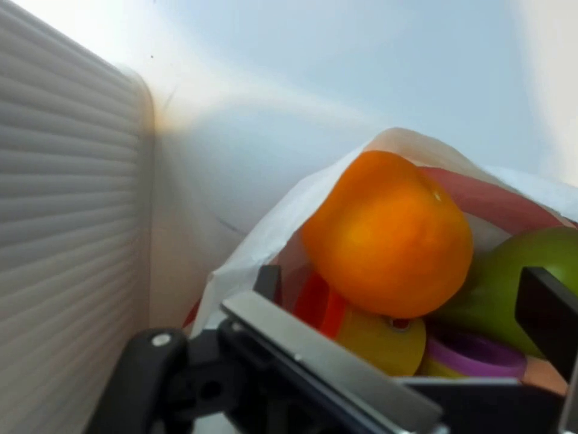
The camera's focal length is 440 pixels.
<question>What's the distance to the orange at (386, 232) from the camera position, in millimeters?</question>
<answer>166 mm</answer>
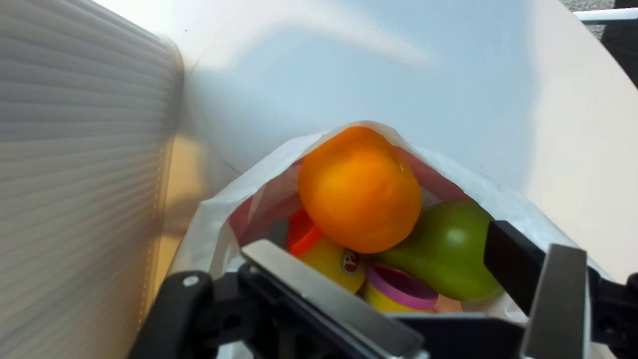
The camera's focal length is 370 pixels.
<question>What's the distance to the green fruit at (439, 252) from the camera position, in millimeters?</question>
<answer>221 mm</answer>
